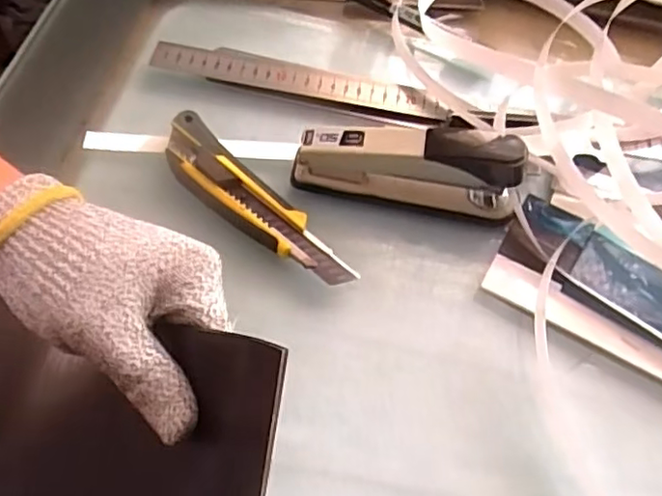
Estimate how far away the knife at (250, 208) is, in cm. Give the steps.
Edge pixels: (172, 120), (349, 281)
Real size across the view ≈ 15.8 cm
Size in the image = sqrt((349 - 172)^2 + (281 - 120)^2) = 239 px
Focal length ≈ 630 px
Distance from the camera = focal length * real size / size in the image = 630 * 15.8 / 239 = 41.6 cm
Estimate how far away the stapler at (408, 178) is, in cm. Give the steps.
Edge pixels: (300, 142), (522, 181)
Real size across the view ≈ 14.9 cm
Size in the image = sqrt((522 - 300)^2 + (181 - 142)^2) = 225 px
Distance from the camera = focal length * real size / size in the image = 630 * 14.9 / 225 = 41.7 cm
